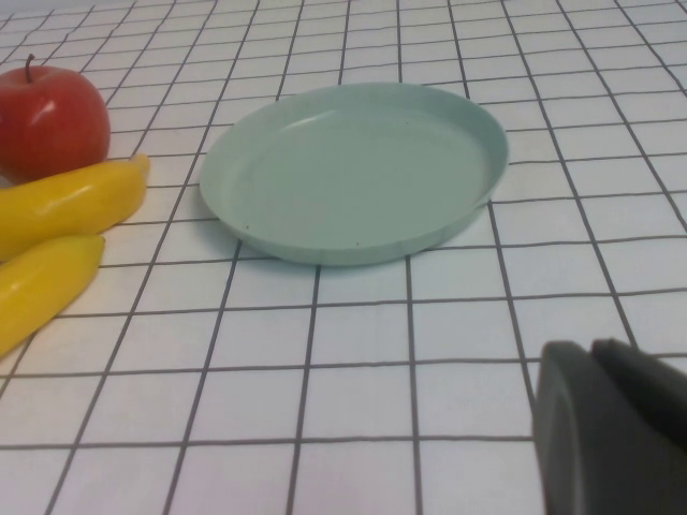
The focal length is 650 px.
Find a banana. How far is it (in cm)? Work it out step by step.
Pixel: (82, 201)
Edges: (64, 173), (80, 234)
Span in pixels = sqrt((80 - 64)^2 + (234 - 173)^2) = 63 px
Actual span ≈ 3.9 cm
Distance = focal length * actual span / span in pixels = 650 * 3.9 / 63 = 40.2 cm
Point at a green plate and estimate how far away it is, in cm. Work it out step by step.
Pixel: (356, 174)
Edges: (202, 174), (502, 174)
Span in pixels = 502 - 202 = 300 px
Actual span ≈ 18.7 cm
Distance = focal length * actual span / span in pixels = 650 * 18.7 / 300 = 40.5 cm
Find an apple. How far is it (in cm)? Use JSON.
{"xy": [54, 113], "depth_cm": 41.6}
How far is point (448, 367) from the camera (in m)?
0.298
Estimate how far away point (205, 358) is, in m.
0.317
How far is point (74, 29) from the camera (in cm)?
74.1
